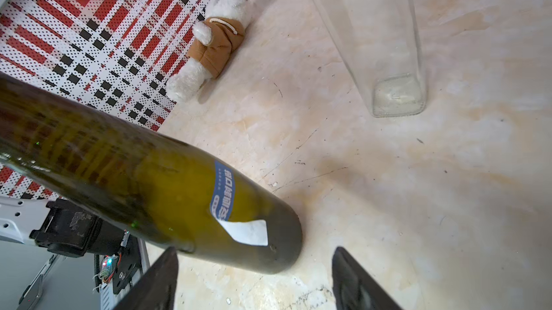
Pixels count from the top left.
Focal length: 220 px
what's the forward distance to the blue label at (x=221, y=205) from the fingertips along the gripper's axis Still 5.9 centimeters.
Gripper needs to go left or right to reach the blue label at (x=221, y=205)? Hmm, left.
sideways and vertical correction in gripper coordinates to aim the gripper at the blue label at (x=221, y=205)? Go 2.2 centimeters left and 2.5 centimeters down.
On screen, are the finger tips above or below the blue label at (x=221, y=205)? The finger tips appear below the blue label at (x=221, y=205) in the camera image.
